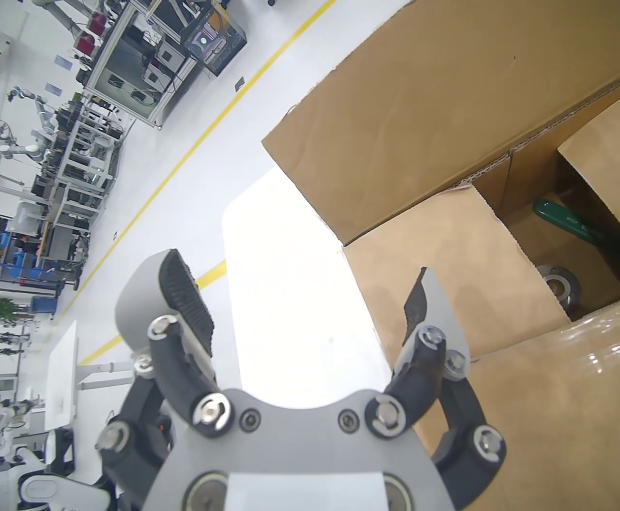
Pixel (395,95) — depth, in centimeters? 17.1 centimeters
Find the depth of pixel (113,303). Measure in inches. 107.4 inches
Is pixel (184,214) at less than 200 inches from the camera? yep
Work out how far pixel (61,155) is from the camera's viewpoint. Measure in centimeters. 350.8 centimeters
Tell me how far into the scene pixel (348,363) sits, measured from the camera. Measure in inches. 14.3 inches
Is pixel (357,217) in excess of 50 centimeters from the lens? nope
